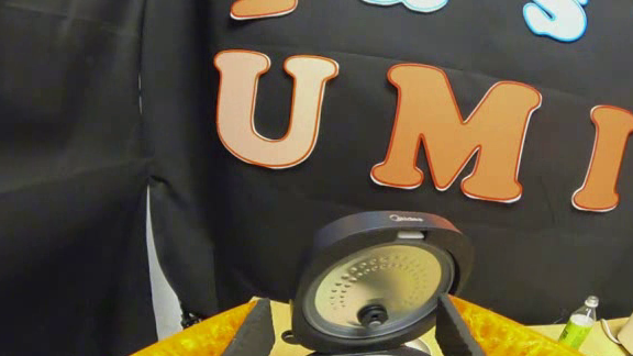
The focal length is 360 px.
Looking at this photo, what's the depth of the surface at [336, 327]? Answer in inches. ~17.4 in
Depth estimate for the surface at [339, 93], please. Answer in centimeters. ~78.1 cm
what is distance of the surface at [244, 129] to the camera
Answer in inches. ~34.5 in
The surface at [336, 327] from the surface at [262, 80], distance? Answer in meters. ~0.656 m
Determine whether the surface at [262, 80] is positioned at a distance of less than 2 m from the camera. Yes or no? yes
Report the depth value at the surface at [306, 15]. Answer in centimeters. ~76.6 cm
